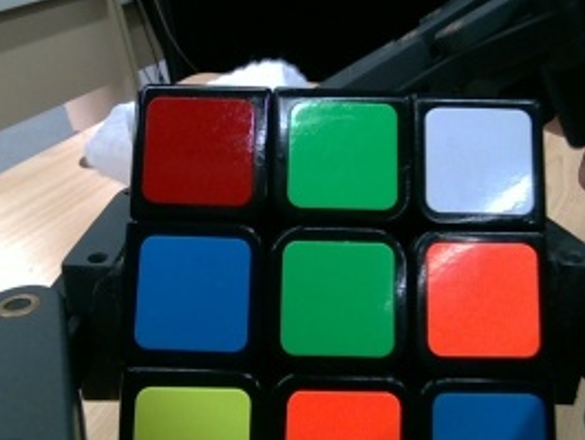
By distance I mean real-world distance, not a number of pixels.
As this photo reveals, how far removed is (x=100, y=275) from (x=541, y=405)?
2.70 inches

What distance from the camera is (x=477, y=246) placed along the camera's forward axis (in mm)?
73

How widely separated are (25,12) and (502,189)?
5.919 feet

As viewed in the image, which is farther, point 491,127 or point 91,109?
point 91,109

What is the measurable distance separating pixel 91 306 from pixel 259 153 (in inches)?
1.42

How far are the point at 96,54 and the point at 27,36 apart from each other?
278mm

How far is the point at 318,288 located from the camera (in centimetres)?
7.2

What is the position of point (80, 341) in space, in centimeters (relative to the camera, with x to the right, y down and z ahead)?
(-3.3, 1.9, 7.2)

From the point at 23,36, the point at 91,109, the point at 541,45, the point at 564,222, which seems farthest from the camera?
the point at 91,109

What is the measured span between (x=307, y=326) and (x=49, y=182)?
0.447 meters

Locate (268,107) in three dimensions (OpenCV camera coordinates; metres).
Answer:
(-0.004, -0.017, 0.074)

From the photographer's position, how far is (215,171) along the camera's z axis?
0.240 ft

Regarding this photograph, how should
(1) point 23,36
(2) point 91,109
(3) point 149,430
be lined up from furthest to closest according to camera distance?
1. (2) point 91,109
2. (1) point 23,36
3. (3) point 149,430

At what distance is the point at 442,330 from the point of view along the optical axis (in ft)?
0.236

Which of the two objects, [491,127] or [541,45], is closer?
[491,127]

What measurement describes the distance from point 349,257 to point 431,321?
0.015m

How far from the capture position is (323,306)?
72mm

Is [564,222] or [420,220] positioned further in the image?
[564,222]

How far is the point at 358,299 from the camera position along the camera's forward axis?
0.237 feet

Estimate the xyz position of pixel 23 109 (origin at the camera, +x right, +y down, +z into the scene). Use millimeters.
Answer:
(-916, -375, 1553)

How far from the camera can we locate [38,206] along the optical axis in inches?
16.21

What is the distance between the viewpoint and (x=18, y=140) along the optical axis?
79.76 inches

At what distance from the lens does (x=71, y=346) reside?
6.9 centimetres
